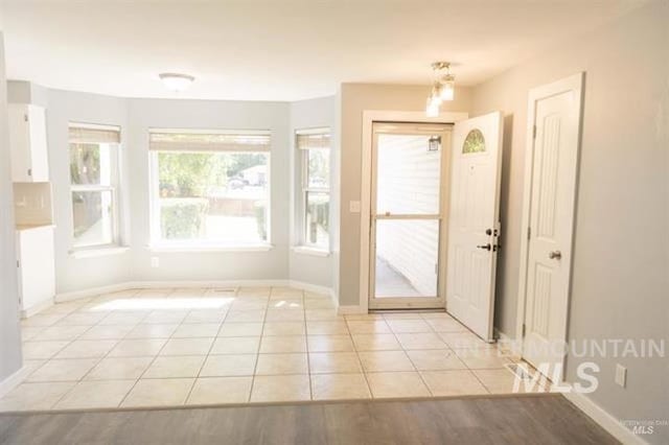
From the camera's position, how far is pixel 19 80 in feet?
14.0

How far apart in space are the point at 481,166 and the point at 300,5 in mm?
2239

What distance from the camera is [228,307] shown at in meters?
4.77

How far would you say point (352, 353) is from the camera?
3.54 metres

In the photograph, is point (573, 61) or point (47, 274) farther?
point (47, 274)

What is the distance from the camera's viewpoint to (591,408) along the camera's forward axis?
8.58 ft

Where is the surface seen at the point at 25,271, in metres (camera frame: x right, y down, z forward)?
(-3.08, 0.48, 4.22)

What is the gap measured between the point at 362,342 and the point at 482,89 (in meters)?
2.72

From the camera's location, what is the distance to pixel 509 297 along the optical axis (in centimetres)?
369

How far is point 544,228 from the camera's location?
3129mm

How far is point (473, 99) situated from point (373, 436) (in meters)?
3.41

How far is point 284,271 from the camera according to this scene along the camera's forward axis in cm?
571

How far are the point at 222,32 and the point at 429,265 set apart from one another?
10.4 feet

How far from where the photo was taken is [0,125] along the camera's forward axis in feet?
9.24

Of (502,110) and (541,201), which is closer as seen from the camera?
(541,201)

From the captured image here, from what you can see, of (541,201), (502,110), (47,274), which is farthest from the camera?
(47,274)

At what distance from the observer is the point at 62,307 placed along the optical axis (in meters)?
4.67

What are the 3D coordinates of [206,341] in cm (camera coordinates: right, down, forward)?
(-114, 106, 379)

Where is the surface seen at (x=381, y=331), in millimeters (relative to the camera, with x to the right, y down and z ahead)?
(446, 1047, 4062)

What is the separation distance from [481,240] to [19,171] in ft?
14.9

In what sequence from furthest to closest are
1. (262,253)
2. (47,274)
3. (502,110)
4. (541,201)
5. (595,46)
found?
(262,253) > (47,274) > (502,110) > (541,201) > (595,46)

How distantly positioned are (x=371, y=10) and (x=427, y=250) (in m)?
2.89

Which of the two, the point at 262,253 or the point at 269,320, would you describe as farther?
the point at 262,253
